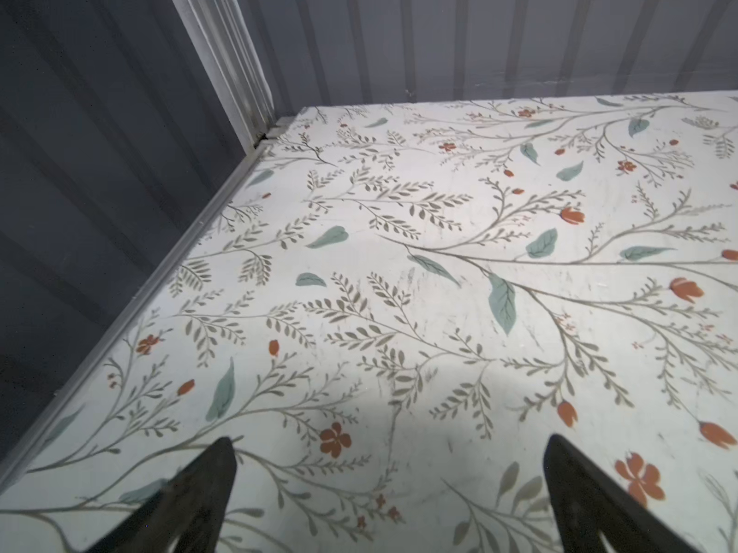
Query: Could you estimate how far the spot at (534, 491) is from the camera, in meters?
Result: 0.123 meters
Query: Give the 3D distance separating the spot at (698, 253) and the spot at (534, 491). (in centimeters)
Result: 16.9 centimeters
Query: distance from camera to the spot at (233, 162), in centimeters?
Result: 41.2 centimeters
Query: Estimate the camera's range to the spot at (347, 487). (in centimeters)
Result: 13.8 centimeters
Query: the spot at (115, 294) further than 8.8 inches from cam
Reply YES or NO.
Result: YES
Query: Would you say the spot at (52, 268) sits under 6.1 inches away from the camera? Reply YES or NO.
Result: NO
